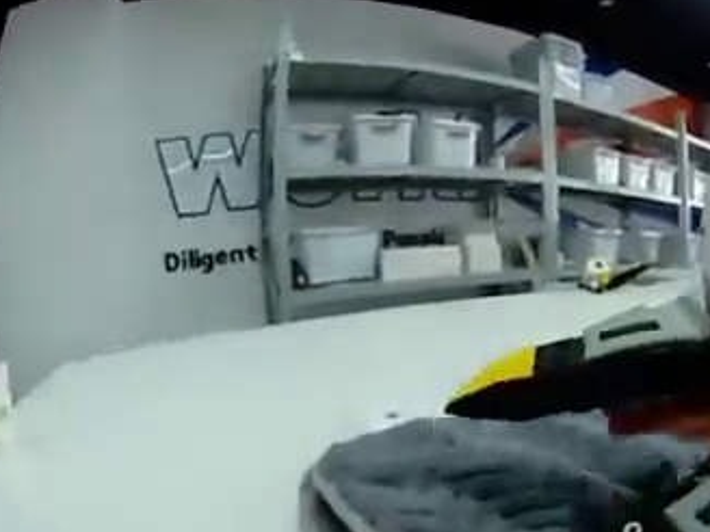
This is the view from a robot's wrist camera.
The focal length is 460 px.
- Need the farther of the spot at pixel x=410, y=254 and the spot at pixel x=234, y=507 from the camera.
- the spot at pixel x=410, y=254
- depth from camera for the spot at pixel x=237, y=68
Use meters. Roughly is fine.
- 2.5 m
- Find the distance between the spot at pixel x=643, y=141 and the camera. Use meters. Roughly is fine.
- 3.4 m
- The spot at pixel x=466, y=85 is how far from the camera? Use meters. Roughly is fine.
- 2.5 m
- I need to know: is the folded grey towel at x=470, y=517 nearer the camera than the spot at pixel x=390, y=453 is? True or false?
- true
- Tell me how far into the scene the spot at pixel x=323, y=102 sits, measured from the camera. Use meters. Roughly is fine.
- 2.6 m
